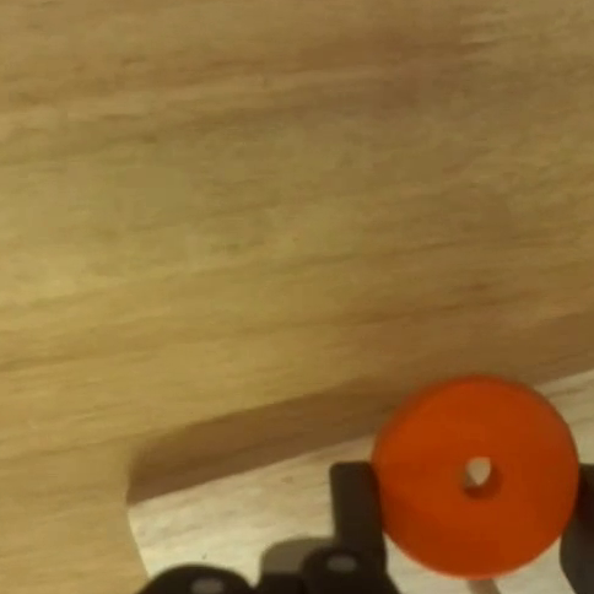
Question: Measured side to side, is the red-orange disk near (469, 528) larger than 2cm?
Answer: yes

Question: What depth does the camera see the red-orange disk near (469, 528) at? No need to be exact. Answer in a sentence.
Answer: The distance from the camera to the red-orange disk near (469, 528) is 15cm.

